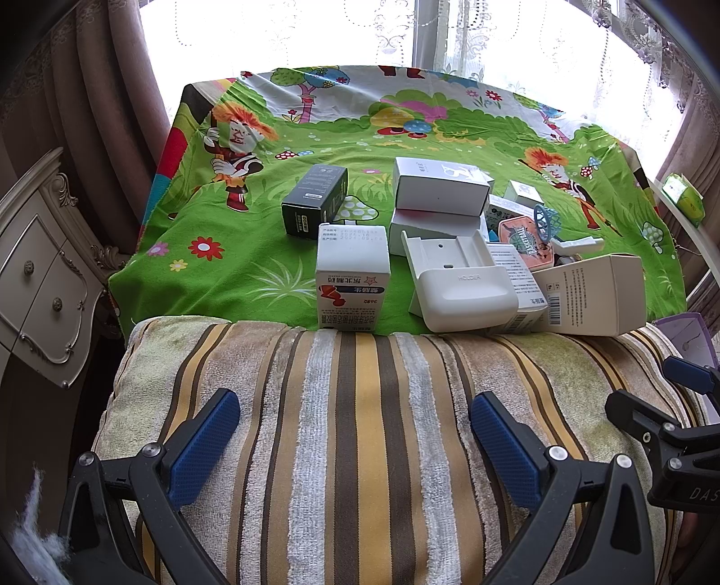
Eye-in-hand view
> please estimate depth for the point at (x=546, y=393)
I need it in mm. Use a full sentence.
The depth of the point at (x=546, y=393) is 106 millimetres.
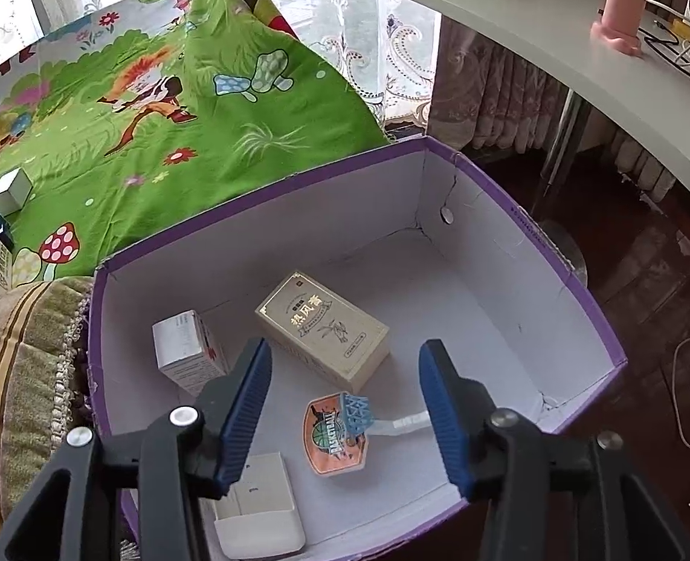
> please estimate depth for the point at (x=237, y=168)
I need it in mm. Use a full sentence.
The depth of the point at (x=237, y=168) is 296 millimetres.
